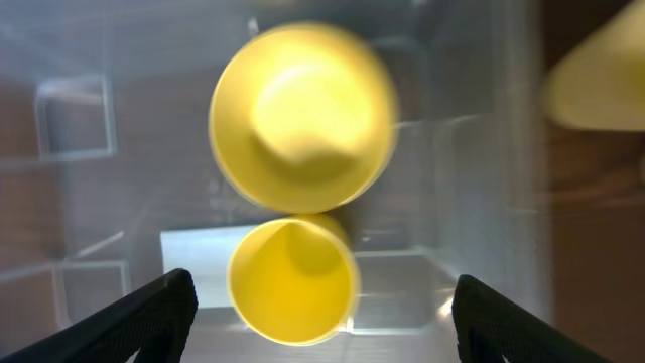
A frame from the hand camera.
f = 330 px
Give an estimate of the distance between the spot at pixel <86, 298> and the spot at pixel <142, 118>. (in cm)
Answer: 18.3 centimetres or so.
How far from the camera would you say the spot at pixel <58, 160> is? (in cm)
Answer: Roughly 30.9 centimetres from the viewpoint.
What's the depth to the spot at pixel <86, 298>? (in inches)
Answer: Maybe 12.3 inches.
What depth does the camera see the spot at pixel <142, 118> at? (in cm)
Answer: Maybe 29.5 centimetres.
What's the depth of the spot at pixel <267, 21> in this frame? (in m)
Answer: It's roughly 0.276 metres from the lens.
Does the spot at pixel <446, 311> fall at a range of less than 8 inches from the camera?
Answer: No.
